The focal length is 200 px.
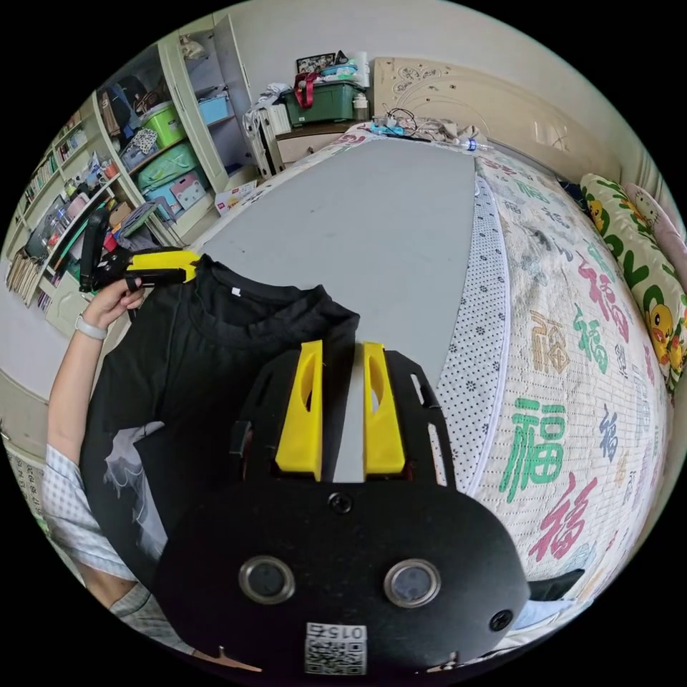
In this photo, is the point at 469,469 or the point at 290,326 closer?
the point at 469,469

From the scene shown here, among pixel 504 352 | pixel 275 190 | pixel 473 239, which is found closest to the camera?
pixel 504 352

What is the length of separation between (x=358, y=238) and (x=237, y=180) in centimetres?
254.9

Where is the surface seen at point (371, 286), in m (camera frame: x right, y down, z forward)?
(0.035, -0.081, 0.257)

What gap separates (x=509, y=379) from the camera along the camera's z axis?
0.194 metres

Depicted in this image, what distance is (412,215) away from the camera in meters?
0.326

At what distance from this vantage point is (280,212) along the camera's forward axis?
380 millimetres

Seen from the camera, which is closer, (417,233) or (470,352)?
(470,352)

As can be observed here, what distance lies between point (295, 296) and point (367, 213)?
0.767 feet

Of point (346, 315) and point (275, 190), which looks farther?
point (275, 190)

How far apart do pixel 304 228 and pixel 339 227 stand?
67mm

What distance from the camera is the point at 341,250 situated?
0.294m

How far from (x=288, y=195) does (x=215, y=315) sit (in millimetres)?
386

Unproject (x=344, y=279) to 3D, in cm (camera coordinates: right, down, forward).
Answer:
(-0.1, -9.4, 26.7)

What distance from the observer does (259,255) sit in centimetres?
31.6

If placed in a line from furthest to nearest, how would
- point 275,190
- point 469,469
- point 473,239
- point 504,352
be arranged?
1. point 275,190
2. point 473,239
3. point 504,352
4. point 469,469

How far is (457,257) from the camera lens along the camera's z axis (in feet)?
0.884

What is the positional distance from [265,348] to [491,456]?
0.286 meters

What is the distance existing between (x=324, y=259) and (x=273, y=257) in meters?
0.094

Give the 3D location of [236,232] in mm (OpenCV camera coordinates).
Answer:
(-244, -261, 373)

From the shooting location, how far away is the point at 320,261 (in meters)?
0.288

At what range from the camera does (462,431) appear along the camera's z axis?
17.3 cm

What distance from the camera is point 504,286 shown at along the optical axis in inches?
9.57
